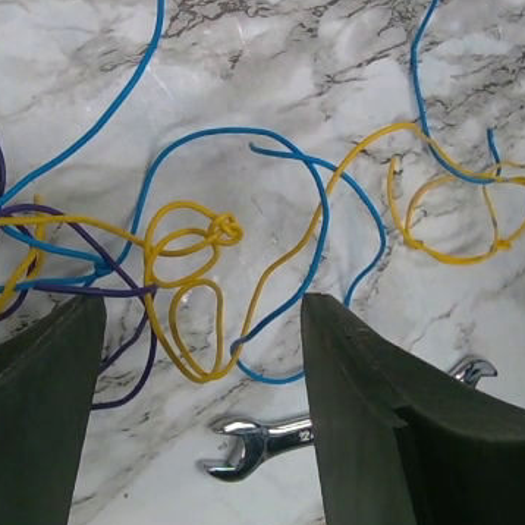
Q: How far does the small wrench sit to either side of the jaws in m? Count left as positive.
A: -0.017
